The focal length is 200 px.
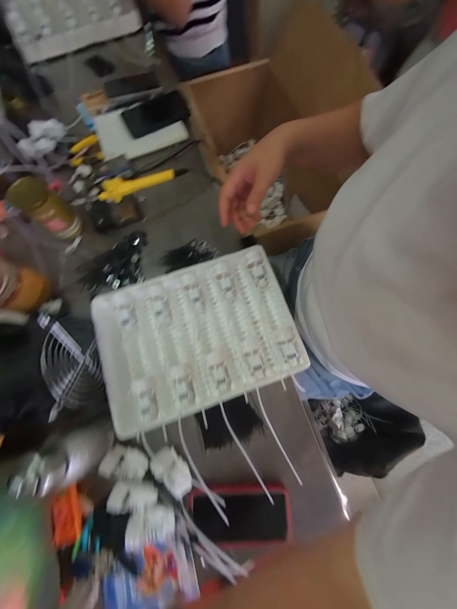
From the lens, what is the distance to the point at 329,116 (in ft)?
1.018

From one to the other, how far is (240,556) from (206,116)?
124.5 cm

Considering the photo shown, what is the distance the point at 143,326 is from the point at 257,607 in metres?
0.391

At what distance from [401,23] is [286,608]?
74.42 inches

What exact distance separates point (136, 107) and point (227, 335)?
62.2 cm

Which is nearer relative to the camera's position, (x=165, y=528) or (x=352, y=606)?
(x=352, y=606)

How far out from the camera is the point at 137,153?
484 millimetres

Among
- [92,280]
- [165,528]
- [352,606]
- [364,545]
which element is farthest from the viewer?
[92,280]

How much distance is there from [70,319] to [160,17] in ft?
2.937

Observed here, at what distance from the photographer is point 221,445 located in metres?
0.347

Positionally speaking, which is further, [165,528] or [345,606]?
[165,528]

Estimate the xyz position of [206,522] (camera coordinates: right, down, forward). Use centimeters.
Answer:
(-3.5, 35.4, 31.9)

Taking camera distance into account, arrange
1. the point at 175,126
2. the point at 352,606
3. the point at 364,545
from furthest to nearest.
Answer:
the point at 175,126, the point at 352,606, the point at 364,545

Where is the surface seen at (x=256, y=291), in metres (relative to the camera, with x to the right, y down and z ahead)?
(0.055, -0.025, 0.386)

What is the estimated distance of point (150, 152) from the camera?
1.606 ft

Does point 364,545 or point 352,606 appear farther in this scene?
point 352,606

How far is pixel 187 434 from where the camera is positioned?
38.7 centimetres

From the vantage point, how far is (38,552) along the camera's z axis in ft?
0.836

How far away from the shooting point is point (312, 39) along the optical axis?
2.813ft

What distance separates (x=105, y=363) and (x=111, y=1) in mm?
935

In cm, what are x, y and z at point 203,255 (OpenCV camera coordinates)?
(-5.3, -10.6, 42.0)

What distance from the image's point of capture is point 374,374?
0.721ft

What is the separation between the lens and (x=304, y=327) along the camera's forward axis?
17.04 inches
